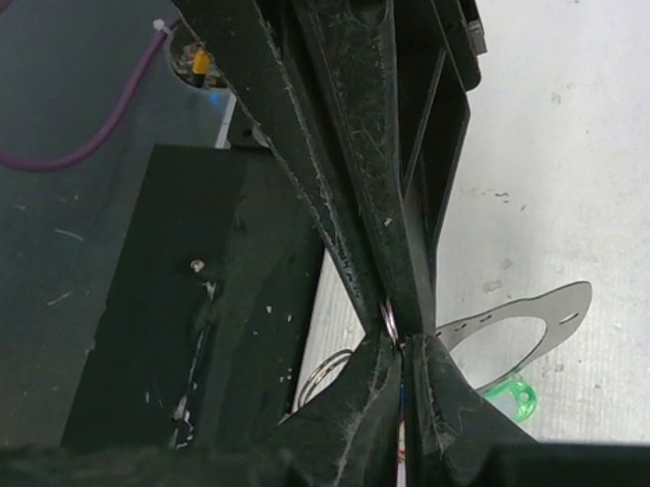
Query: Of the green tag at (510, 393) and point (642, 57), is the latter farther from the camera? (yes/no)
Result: Yes.
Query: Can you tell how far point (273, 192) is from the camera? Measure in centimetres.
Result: Approximately 41.9 cm.
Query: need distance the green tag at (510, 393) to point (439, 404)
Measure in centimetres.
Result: Approximately 25.9 cm.
